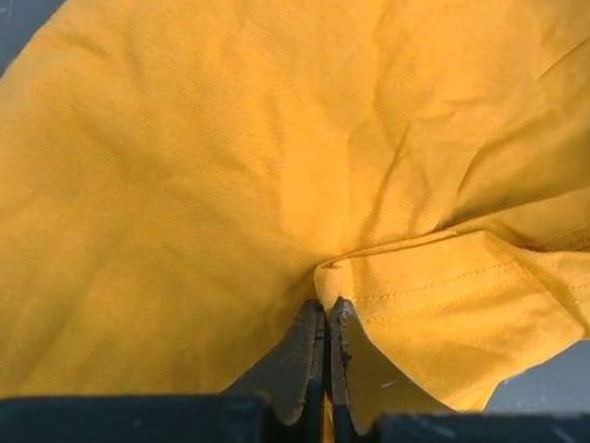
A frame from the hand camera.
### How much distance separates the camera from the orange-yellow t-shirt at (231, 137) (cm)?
13.6 cm

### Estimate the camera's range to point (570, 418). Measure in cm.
3.1 cm

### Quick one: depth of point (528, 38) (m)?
0.159 m

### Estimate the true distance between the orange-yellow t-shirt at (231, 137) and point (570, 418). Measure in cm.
11.6 cm

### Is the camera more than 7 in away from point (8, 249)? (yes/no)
no

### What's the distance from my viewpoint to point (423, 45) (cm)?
15.1 cm

